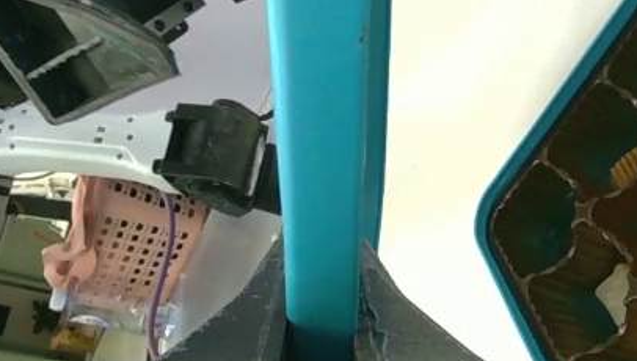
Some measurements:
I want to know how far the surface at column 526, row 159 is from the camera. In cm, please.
About 29.6 cm.
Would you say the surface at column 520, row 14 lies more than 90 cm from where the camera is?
No.
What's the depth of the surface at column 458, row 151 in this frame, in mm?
About 455 mm.
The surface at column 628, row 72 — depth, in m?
About 0.271 m.
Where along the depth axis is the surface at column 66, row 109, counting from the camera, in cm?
About 28.7 cm.
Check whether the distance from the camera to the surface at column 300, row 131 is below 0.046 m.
No.
